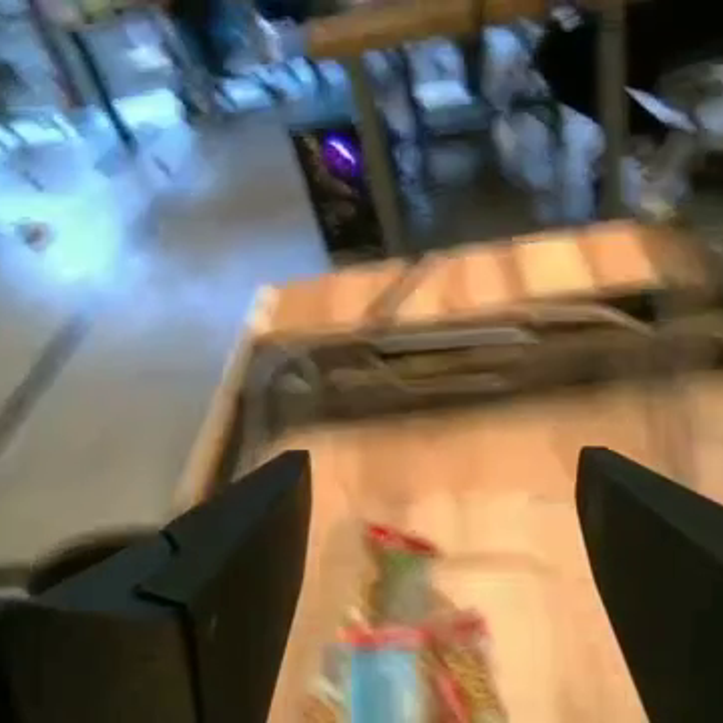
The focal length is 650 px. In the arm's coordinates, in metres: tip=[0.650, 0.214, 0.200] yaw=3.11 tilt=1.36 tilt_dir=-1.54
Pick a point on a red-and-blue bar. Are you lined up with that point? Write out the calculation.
Red-and-blue bar: pixel (386, 679)
Spot straight below the gripper: below the image
Offset right in the image ≈ -0.051 m
Offset up in the image ≈ 0.060 m
Image right, in the arm's axes = (cos(yaw), sin(yaw)) = (cos(3.11), sin(3.11)) = (-1.000, 0.032)
Image up, in the arm's axes = (-sin(yaw), cos(yaw)) = (-0.032, -1.000)
Move = offset right × image right + offset up × image up = -0.051 × (-1.000, 0.032) + 0.060 × (-0.032, -1.000) = (0.049, -0.062) m
Target = tip + move = (0.650, 0.214) + (0.049, -0.062) = (0.699, 0.152) m
Length of the move = √(0.049² + (-0.062)²) = 0.079 m
Lined up (within 0.02 m)? 0.079 ≥ 0.02, so no
